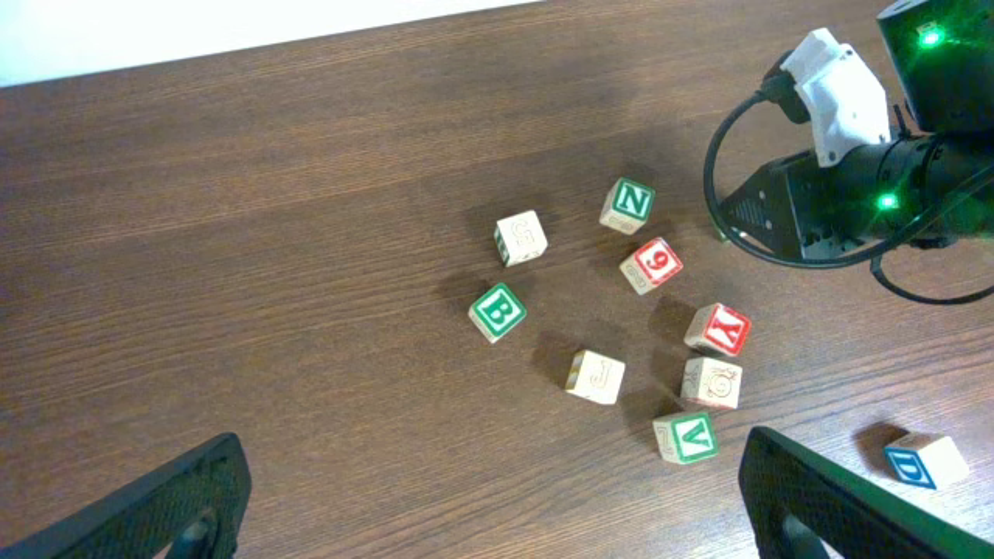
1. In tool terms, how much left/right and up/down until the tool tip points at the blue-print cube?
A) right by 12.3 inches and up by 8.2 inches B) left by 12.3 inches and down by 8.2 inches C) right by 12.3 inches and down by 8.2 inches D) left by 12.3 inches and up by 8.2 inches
C) right by 12.3 inches and down by 8.2 inches
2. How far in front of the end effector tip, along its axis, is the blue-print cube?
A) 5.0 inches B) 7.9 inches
B) 7.9 inches
